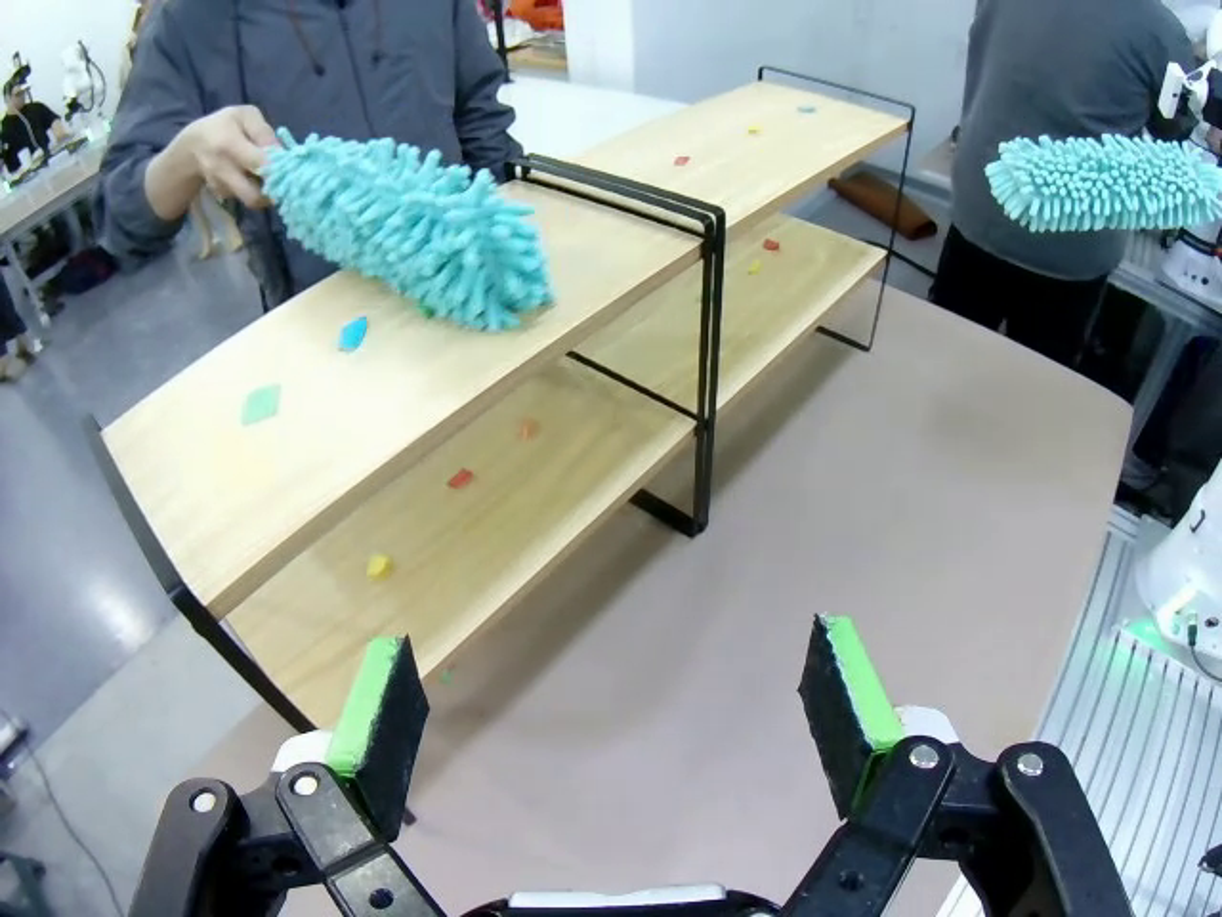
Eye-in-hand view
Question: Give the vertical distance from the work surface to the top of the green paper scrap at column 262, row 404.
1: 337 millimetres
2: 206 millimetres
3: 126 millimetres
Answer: 1

